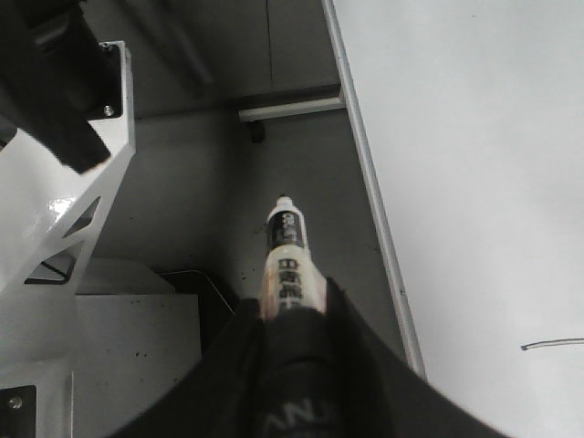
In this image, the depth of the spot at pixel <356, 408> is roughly 7cm.
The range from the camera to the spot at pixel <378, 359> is 8cm.
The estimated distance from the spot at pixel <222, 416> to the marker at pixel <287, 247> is 8cm.
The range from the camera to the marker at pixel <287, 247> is 14cm.
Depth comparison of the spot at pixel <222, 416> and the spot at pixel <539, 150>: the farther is the spot at pixel <539, 150>.
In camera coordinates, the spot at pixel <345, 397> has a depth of 7cm.
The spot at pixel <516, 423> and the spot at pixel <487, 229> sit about 15cm from each other.
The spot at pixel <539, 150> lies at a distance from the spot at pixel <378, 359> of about 32cm.
